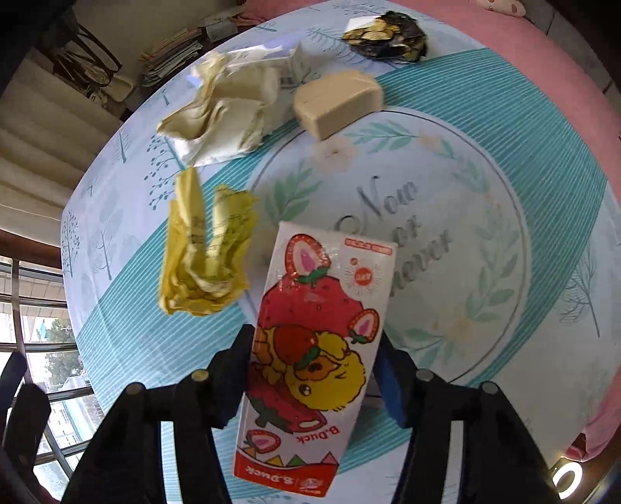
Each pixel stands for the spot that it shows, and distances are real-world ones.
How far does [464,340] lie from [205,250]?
153mm

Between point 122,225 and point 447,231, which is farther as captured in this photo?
point 122,225

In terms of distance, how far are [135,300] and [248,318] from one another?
0.116 metres

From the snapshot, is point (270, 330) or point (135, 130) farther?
point (135, 130)

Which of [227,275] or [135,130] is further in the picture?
[135,130]

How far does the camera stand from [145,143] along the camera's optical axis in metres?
0.197

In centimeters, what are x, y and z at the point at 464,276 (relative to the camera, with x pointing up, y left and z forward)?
(-0.6, -9.1, 12.1)

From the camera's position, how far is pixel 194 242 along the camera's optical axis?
0.105 m

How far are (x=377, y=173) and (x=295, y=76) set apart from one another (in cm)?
11.8

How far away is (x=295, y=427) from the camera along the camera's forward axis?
0.085m

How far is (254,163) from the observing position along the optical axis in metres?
0.158

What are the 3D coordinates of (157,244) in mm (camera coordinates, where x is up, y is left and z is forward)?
(19, 126, 166)

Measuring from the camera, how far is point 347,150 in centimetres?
14.6

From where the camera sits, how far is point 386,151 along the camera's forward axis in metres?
0.141

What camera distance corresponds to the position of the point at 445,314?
0.120m

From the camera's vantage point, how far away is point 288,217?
0.146 meters

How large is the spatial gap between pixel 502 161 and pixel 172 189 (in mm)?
270

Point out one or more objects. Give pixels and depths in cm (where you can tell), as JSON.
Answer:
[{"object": "crumpled yellow wrapper", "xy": [206, 256], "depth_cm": 11.1}, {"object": "black-and-gold wrapper", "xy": [388, 39]}, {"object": "red-and-white strawberry carton", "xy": [314, 341], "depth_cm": 9.0}, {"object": "beige block", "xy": [338, 103], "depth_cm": 12.9}]
